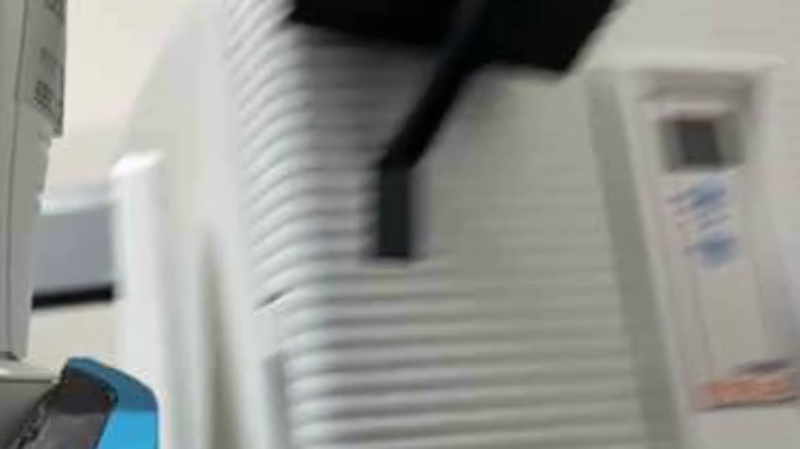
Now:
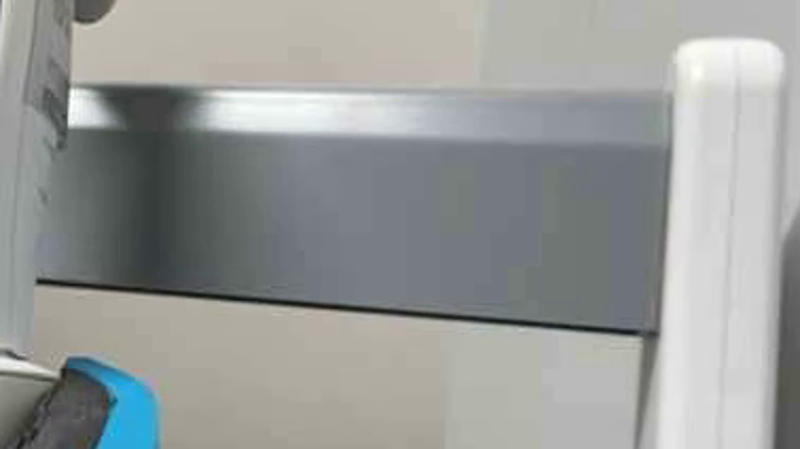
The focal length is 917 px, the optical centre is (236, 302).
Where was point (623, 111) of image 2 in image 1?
[100, 184]
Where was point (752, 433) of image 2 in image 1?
[166, 309]
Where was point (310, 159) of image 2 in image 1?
out of view
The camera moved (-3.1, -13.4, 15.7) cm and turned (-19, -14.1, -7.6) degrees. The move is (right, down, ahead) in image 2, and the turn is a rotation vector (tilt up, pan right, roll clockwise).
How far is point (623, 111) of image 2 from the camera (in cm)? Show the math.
Same point in image 1: (100, 184)
Lens distortion: small
Without the rotation = (100, 184) rotated by (19, 14.1, 7.6) degrees = (367, -155)
Disparity in y = -155 - 111 = -266 px
Pixels from centre = -155 - 302 = -457 px
Depth = (focal length × move down - pixels from centre × move ahead) / disparity = (917 × (-13.4) - (-457) × 15.7) / (-266) = (-12287.8 - (-7174.9)) / (-266) = -5112.9 / (-266) = 19.2 cm
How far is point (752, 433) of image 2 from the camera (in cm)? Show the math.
Same point in image 1: (166, 309)
Lens distortion: too large to triangulate
Depth by eye ≈ 17.4 cm
